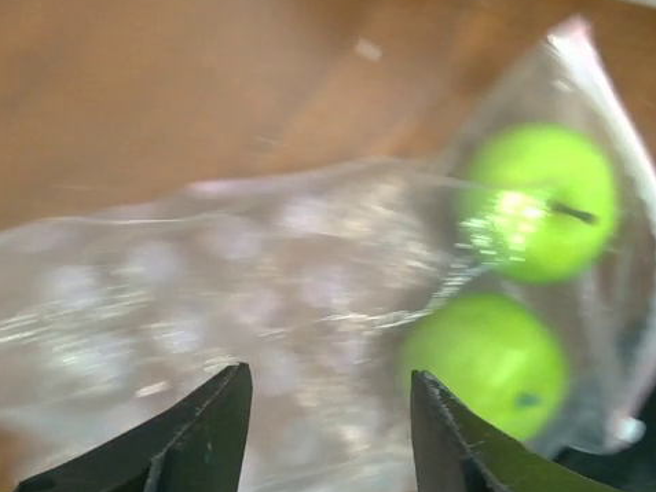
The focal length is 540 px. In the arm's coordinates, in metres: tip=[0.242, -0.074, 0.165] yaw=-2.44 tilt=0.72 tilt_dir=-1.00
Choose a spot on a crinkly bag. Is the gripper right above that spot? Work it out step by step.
Crinkly bag: at (184, 301)
Where the gripper would land: (309, 299)
Gap right in the picture ≈ -0.069 m
Gap up in the picture ≈ -0.001 m
Picture right, in the arm's axes = (cos(yaw), sin(yaw)) = (cos(-2.44), sin(-2.44)) = (-0.764, -0.645)
Picture up, in the arm's axes = (-sin(yaw), cos(yaw)) = (0.645, -0.764)
Move = gap right × picture right + gap up × picture up = -0.069 × (-0.764, -0.645) + (-0.001) × (0.645, -0.764) = (0.052, 0.045) m
Target = tip + move = (0.242, -0.074) + (0.052, 0.045) = (0.294, -0.029) m
Length of the move = √(0.052² + 0.045²) = 0.069 m
Lined up (within 0.02 m)? 0.069 ≥ 0.02, so no
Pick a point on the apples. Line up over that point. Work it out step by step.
Apples: at (542, 202)
Where the gripper would land: (309, 299)
Gap right in the picture ≈ 0.108 m
Gap up in the picture ≈ 0.052 m
Picture right, in the arm's axes = (cos(yaw), sin(yaw)) = (cos(-2.44), sin(-2.44)) = (-0.764, -0.645)
Picture up, in the arm's axes = (-sin(yaw), cos(yaw)) = (0.645, -0.764)
Move = gap right × picture right + gap up × picture up = 0.108 × (-0.764, -0.645) + 0.052 × (0.645, -0.764) = (-0.049, -0.109) m
Target = tip + move = (0.242, -0.074) + (-0.049, -0.109) = (0.193, -0.183) m
Length of the move = √((-0.049)² + (-0.109)²) = 0.120 m
Lined up already (within 0.02 m)? 0.120 ≥ 0.02, so no
